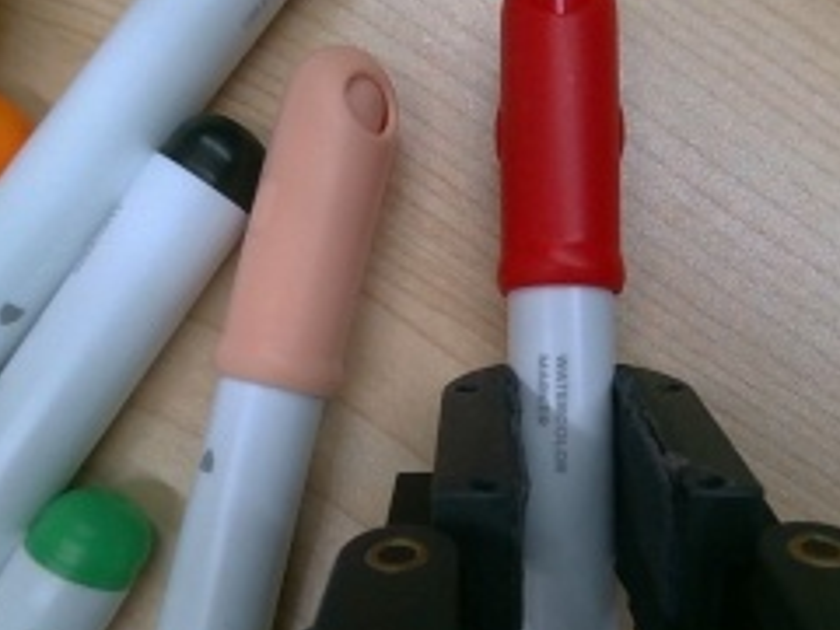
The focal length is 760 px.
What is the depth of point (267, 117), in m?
0.114
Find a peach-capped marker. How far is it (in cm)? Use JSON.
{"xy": [313, 218], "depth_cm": 9.8}
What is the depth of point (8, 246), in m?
0.098
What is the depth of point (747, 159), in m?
0.115
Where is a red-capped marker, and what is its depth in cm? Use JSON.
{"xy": [561, 131], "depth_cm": 8.3}
